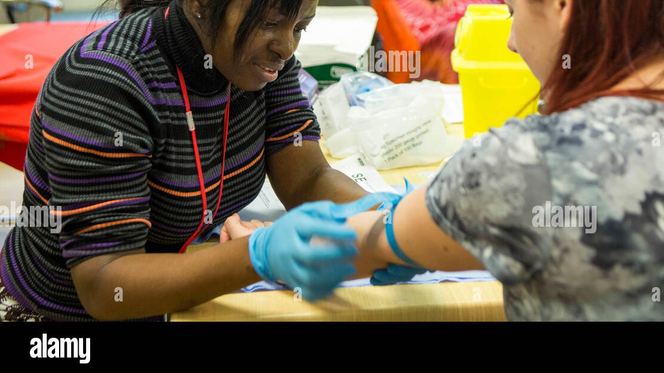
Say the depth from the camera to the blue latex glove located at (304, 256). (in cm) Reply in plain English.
From the viewpoint of this photo, the blue latex glove located at (304, 256) is 140.6 centimetres away.
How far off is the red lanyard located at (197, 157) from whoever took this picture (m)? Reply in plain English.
The depth of the red lanyard located at (197, 157) is 1.598 metres.
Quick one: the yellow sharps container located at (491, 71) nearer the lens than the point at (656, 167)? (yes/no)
no
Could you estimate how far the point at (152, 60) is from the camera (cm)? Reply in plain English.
In this image, the depth of the point at (152, 60) is roughly 155.4 centimetres.
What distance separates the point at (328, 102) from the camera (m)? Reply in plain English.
Looking through the camera, the point at (328, 102) is about 2.077 metres away.
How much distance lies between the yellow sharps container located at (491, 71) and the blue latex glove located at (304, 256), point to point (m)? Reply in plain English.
The distance separating the yellow sharps container located at (491, 71) and the blue latex glove located at (304, 256) is roughly 0.649 metres.
